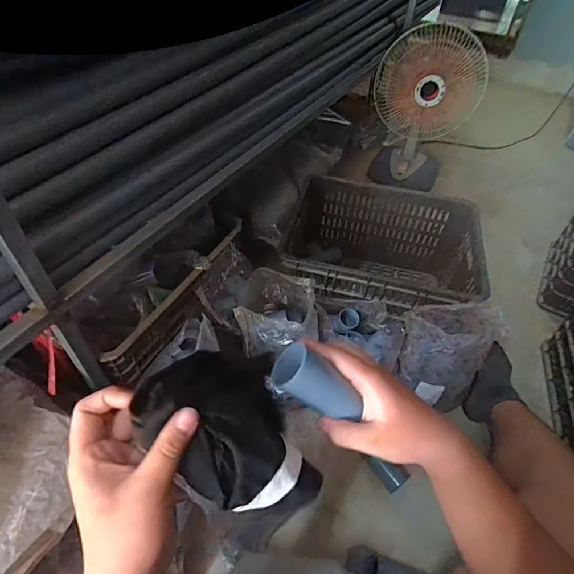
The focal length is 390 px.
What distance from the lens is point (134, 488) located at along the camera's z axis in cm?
27.1

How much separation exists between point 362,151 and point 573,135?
47.05 inches

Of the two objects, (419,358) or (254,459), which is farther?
(419,358)

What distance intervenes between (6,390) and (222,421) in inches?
25.42

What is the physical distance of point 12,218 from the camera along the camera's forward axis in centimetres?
44.1

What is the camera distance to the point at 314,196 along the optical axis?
3.627 ft

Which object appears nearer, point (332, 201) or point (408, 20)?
point (332, 201)

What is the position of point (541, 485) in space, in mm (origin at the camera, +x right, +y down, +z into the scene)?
(332, 260, 509)

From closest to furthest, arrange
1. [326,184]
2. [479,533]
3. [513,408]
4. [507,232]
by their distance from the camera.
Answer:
[479,533], [513,408], [326,184], [507,232]

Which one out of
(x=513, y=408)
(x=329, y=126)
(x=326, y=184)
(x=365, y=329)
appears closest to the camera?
(x=513, y=408)

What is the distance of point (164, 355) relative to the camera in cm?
80.1

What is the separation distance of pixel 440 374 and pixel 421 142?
3.947 feet

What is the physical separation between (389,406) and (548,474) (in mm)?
314

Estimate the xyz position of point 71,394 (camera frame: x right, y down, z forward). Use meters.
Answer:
(-0.392, 0.196, 0.708)

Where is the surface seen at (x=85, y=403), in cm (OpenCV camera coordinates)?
(-15.7, 9.1, 30.4)

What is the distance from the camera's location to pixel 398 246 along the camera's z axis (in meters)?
1.173

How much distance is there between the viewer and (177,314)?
820mm

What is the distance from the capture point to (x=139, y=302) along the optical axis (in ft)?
2.513

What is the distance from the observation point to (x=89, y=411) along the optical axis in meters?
0.301

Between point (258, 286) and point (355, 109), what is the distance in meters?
1.183

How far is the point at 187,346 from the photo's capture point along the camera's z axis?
77.3 cm

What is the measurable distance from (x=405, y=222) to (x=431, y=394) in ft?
1.669
